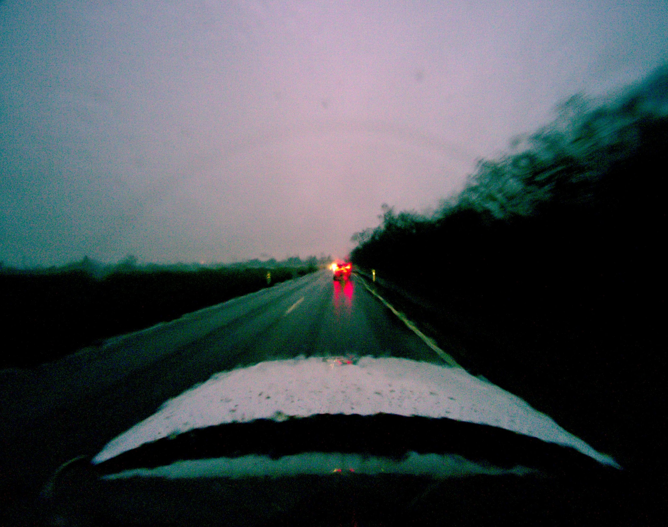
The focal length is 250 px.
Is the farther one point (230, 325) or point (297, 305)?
point (297, 305)

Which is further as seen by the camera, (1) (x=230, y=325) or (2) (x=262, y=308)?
(2) (x=262, y=308)

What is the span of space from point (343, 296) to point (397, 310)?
16.1 metres

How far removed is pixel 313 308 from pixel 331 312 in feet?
3.47

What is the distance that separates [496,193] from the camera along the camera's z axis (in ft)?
37.2

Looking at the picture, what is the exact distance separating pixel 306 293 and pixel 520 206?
33.8ft

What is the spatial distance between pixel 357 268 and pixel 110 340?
19.5 meters

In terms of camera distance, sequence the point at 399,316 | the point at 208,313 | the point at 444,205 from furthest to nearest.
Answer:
the point at 444,205, the point at 208,313, the point at 399,316

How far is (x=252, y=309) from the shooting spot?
8.85 m

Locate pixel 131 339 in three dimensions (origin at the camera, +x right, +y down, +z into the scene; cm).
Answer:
(-494, 182, 597)

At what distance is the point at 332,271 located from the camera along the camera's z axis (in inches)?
941

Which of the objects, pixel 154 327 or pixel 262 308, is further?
pixel 262 308

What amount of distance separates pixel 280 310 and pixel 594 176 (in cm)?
1062

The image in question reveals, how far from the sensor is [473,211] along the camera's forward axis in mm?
13059

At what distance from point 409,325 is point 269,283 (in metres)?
16.3

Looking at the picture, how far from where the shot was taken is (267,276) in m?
20.7

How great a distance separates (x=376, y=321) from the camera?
255 inches

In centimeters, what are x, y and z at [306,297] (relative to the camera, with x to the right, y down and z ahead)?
(-144, 159, 1121)

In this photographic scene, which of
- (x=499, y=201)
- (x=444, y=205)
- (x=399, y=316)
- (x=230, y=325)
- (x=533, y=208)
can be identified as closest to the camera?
(x=230, y=325)

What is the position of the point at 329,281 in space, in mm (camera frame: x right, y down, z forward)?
(-857, 1794, 23865)

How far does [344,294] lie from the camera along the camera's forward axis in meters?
23.8

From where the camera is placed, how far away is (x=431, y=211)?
67.2ft

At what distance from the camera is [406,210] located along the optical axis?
3287cm
